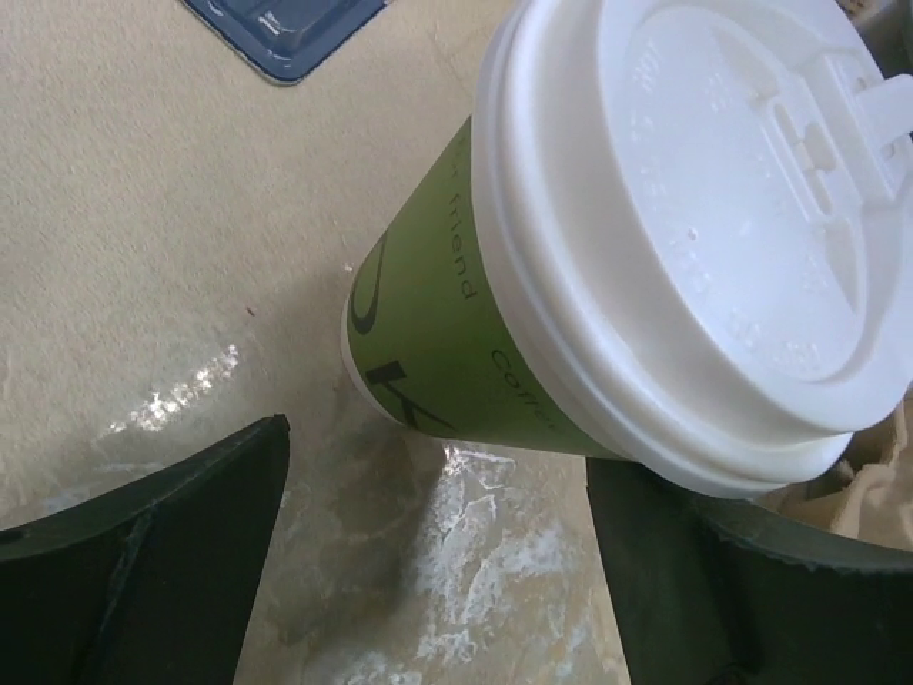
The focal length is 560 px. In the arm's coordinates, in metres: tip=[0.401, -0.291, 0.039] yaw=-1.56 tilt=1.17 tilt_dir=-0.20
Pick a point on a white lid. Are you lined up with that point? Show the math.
White lid: at (692, 167)
Spot straight below the gripper: (434, 438)
Offset right in the picture: about -0.007 m, ignoring height (the point only appears right of the landing spot because of the viewpoint)
Offset up in the picture: about 0.024 m
Picture right, in the arm's axes = (cos(yaw), sin(yaw)) = (cos(-1.56), sin(-1.56)) = (0.011, -1.000)
Picture up, in the arm's axes = (-sin(yaw), cos(yaw)) = (1.000, 0.011)
Move = offset right * picture right + offset up * picture up = -0.007 * (0.011, -1.000) + 0.024 * (1.000, 0.011) = (0.024, 0.007) m
Goal = tip + move = (0.401, -0.291) + (0.024, 0.007) = (0.425, -0.284) m
Length of the move = sqrt(0.024^2 + 0.007^2) = 0.025 m
Lined up (within 0.02 m)? 0.025 >= 0.02, so no
